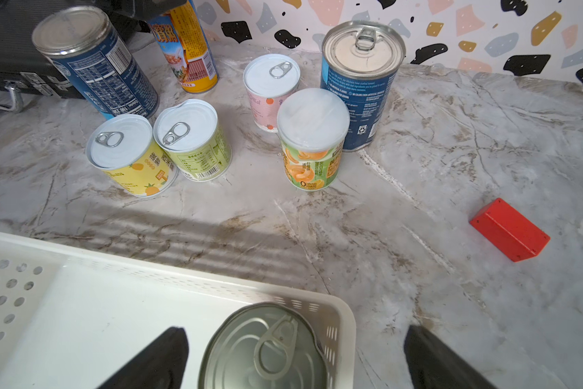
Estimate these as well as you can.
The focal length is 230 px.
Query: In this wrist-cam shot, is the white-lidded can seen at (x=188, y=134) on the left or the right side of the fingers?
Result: left
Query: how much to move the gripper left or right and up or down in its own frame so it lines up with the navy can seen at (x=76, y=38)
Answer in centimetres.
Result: 25.9 centimetres to the left, then 13.0 centimetres up
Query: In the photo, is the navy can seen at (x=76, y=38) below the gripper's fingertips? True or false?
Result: false
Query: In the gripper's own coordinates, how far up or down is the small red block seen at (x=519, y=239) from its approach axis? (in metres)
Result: 0.048 metres down
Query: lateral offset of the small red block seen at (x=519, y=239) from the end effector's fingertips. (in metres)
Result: 0.227 metres to the right
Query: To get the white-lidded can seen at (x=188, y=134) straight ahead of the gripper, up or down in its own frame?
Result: up
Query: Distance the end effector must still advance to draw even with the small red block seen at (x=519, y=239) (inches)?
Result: 5.4 inches
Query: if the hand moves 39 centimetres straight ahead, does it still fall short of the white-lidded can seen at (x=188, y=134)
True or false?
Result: false
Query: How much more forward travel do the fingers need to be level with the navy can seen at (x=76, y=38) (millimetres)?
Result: 256 millimetres
